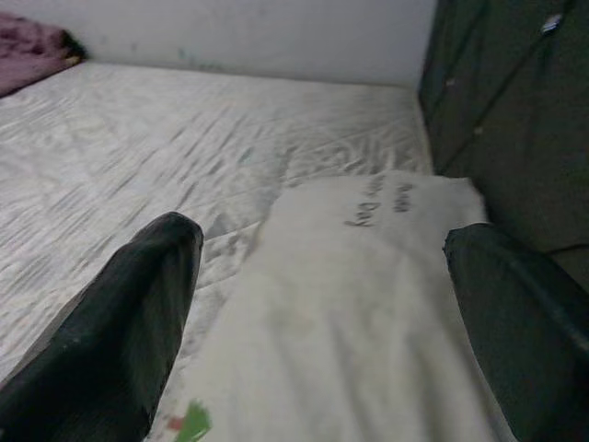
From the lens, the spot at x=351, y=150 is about 91 centimeters away.
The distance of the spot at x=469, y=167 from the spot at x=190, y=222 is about 58 centimeters.
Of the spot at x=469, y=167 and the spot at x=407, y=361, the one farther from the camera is the spot at x=469, y=167.
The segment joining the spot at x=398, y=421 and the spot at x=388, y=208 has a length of 25 centimeters.
